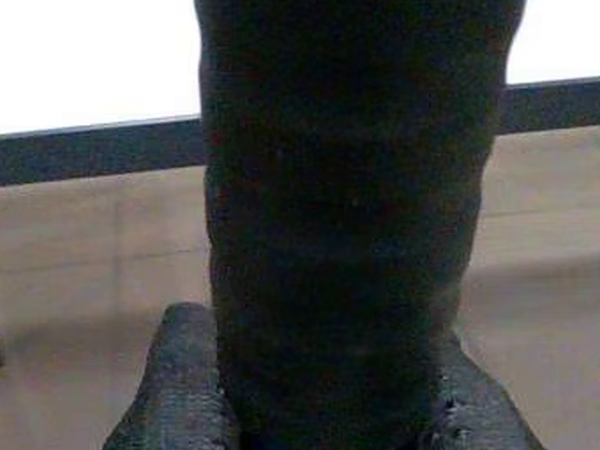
I want to know how far the spot at (509,15) is from the camera. Answer in cm.
Answer:
6.1 cm.
Report the depth value at the spot at (260,443). Answer in cm.
Answer:
7.0 cm.
Distance of the spot at (355,334) from camera < 10 cm? (yes/no)
Answer:
Yes.
